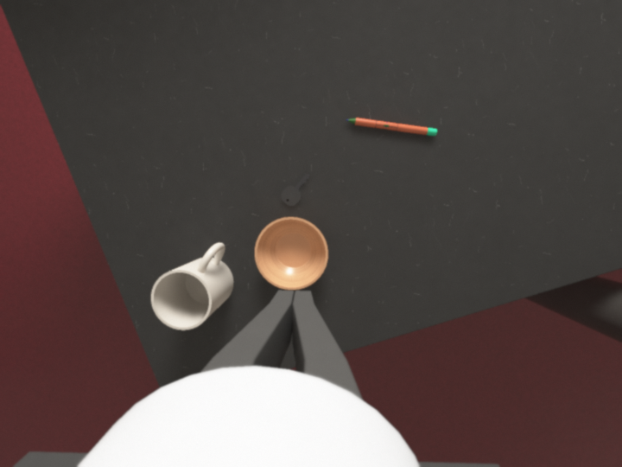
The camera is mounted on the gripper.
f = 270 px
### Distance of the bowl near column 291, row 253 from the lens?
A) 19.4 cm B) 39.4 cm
B)

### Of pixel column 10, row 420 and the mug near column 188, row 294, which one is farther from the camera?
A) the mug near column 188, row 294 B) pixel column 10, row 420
B)

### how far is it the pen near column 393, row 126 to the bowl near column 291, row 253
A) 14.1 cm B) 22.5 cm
B)

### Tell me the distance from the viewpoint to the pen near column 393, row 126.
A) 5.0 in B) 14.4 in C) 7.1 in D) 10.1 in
B)

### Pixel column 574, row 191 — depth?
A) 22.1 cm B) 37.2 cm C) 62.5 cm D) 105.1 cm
B)

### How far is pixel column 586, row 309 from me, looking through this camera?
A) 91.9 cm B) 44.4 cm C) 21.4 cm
B)

